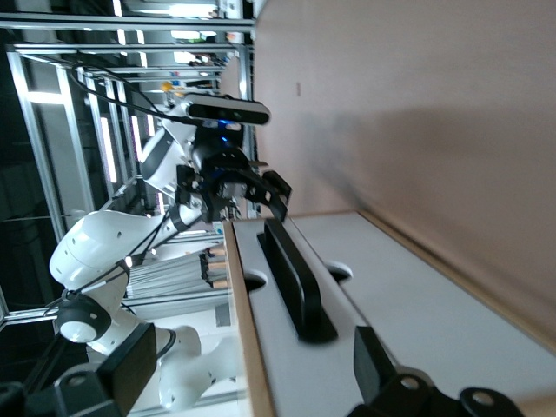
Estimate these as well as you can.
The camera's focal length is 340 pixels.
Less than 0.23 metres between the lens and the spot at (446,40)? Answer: nope
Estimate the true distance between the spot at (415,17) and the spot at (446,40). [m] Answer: 0.059 metres
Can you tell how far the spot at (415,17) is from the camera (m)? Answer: 0.335 metres
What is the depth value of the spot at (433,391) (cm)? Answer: 10.2 centimetres
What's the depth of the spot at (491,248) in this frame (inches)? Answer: 10.3 inches
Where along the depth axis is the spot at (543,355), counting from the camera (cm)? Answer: 19.8 centimetres
